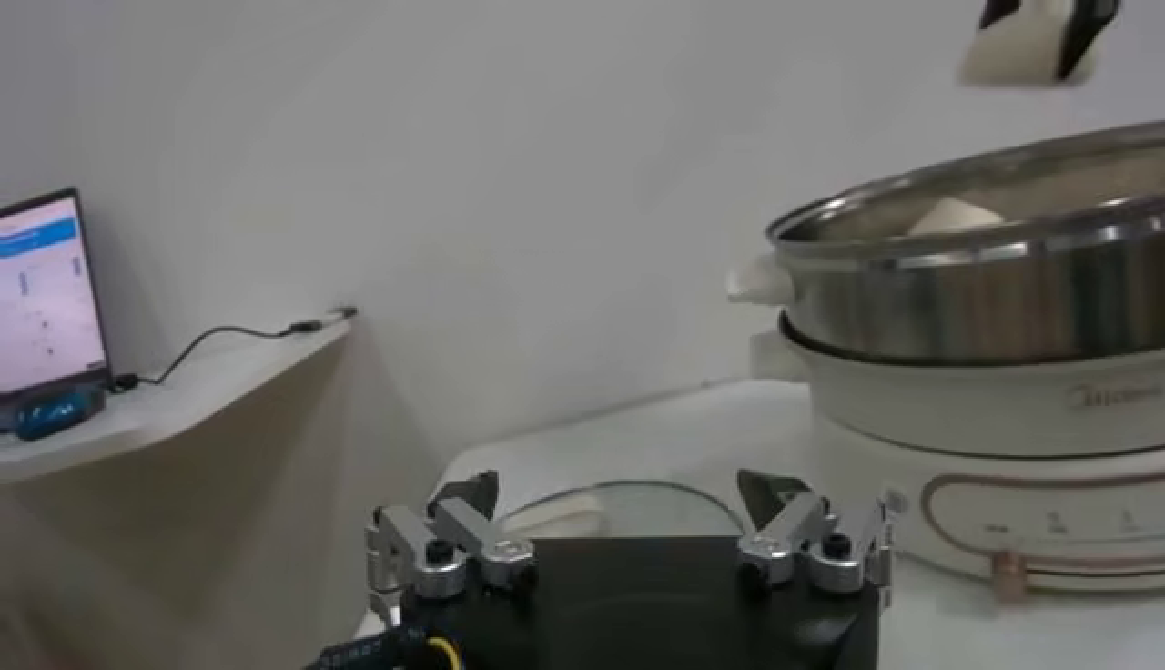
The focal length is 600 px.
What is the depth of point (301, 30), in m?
0.68
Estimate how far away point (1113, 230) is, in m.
0.26
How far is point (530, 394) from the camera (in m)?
0.79
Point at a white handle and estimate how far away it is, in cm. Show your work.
Position in the image: (758, 279)
Edge pixels: (729, 279), (790, 279)
Apparent size = 790 - 729 = 61 px
Actual size: about 4.4 cm
Depth = focal length * actual size / apparent size = 600 * 4.4 / 61 = 43.3 cm
